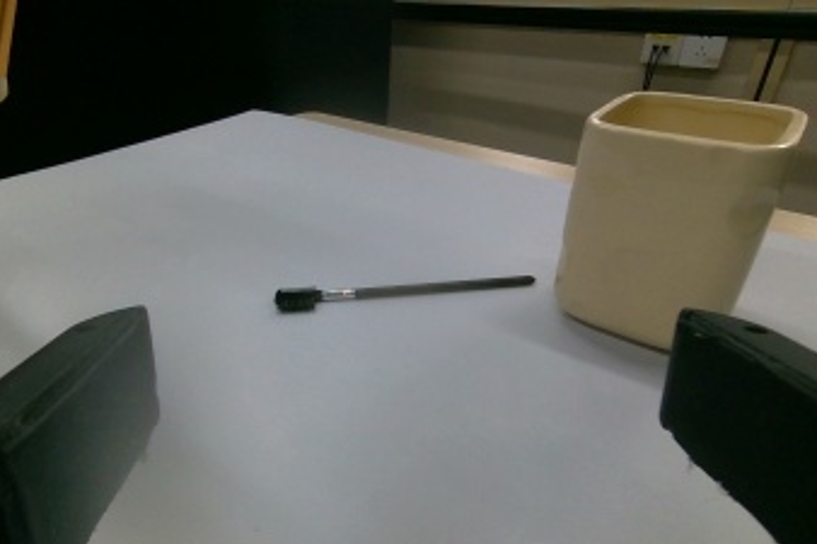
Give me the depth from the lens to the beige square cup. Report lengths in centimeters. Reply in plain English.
The range from the camera to the beige square cup is 21.8 cm.
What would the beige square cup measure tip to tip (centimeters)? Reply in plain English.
End to end, the beige square cup spans about 13.1 cm.
